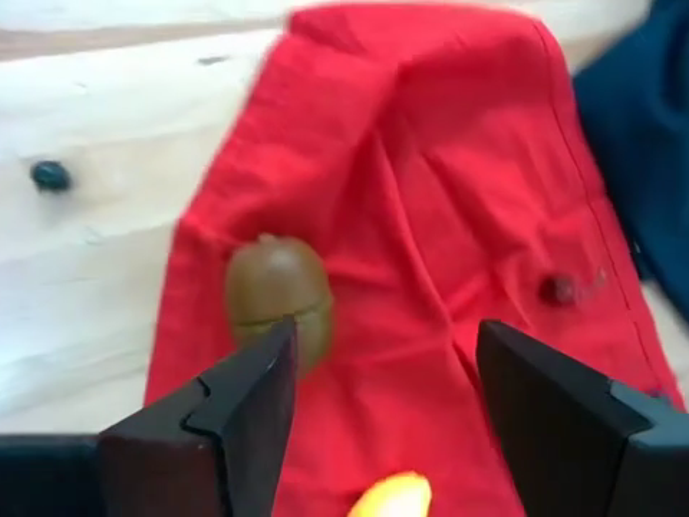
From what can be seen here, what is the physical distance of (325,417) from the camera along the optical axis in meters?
0.248

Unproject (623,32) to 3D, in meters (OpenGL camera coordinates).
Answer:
(0.186, 0.151, -0.304)

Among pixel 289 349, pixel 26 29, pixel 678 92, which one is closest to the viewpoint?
pixel 289 349

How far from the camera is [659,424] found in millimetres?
60

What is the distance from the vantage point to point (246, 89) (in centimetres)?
24.4

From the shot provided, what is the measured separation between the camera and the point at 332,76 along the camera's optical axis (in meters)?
0.231

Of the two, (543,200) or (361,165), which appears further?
(543,200)

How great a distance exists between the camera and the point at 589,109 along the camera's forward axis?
0.285 m

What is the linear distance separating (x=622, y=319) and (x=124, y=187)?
309 mm

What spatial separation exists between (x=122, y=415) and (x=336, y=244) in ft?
0.444

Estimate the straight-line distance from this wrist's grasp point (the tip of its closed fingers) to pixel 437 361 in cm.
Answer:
15.2

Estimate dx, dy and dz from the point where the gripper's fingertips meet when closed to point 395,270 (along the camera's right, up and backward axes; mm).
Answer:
(15, 14, -138)

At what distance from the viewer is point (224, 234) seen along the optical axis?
0.756 ft

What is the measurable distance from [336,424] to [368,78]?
0.178 metres

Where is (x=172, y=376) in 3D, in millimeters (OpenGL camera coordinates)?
(-85, -59, -232)

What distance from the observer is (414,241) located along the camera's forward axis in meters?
0.241

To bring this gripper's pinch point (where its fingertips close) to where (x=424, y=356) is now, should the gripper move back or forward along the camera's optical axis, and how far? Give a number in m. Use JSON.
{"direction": "forward", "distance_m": 0.141}

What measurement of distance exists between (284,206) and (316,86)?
0.062 meters

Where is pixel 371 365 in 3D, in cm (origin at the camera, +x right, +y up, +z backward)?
(1.4, -5.7, -24.8)

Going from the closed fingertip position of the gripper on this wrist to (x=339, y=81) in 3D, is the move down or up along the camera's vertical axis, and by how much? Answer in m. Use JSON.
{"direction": "up", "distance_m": 0.107}

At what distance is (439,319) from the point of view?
24.6 centimetres

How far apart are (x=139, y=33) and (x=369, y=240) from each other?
154 millimetres

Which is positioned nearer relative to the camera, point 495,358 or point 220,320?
point 495,358

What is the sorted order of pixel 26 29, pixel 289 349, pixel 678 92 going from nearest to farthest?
pixel 289 349
pixel 26 29
pixel 678 92

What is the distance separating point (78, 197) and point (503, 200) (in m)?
0.226

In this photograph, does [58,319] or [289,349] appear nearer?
[289,349]

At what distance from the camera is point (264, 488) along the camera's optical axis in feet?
0.256
